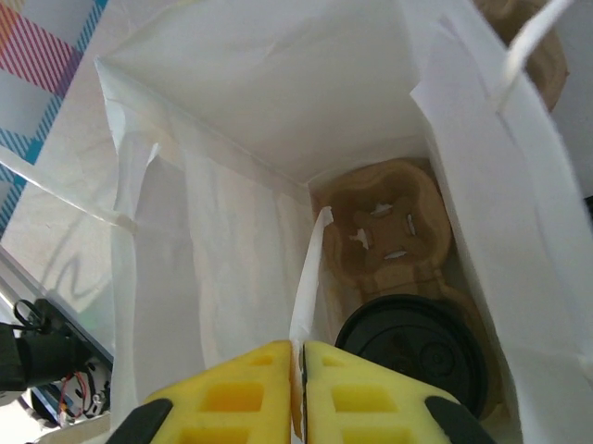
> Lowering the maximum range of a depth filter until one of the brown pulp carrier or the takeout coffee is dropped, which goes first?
the brown pulp carrier
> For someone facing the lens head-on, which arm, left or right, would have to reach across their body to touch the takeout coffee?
right
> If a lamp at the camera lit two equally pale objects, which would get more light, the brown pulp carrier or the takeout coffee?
the takeout coffee
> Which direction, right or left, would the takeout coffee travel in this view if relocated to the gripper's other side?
left
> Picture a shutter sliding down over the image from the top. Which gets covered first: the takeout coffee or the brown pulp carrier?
the brown pulp carrier
